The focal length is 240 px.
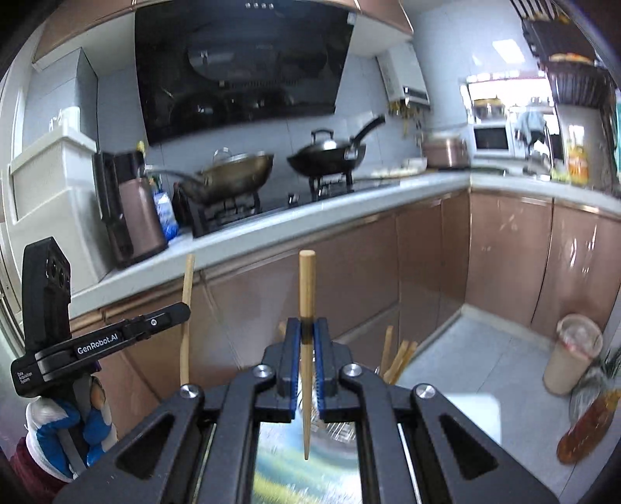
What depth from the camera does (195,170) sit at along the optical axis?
2.851ft

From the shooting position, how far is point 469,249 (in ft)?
3.316

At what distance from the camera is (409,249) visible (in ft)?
2.462

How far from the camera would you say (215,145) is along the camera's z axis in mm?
878

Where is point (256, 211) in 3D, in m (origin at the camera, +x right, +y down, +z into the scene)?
(-0.157, -0.155, 0.713)

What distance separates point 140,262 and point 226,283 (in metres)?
0.203

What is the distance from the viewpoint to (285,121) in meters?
0.988

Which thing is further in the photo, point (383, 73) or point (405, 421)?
point (383, 73)

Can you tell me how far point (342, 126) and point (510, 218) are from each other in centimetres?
96.5

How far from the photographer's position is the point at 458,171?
1.115 meters

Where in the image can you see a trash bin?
[571, 355]

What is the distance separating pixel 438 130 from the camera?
133.4 centimetres

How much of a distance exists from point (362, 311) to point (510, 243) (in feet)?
2.616

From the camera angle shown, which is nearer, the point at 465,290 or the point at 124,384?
the point at 124,384

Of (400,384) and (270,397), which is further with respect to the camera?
(400,384)

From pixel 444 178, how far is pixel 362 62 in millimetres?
966

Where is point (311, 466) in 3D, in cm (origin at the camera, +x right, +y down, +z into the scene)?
(0.6, 35.7, 30.0)

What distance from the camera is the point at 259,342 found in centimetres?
56.2
